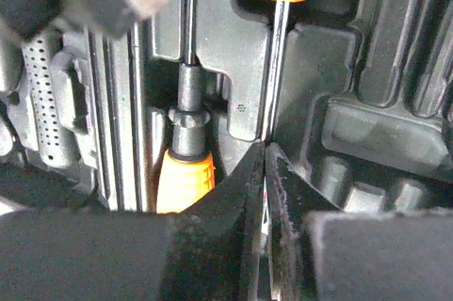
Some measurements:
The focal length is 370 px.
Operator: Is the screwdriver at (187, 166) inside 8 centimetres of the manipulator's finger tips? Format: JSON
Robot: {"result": true}
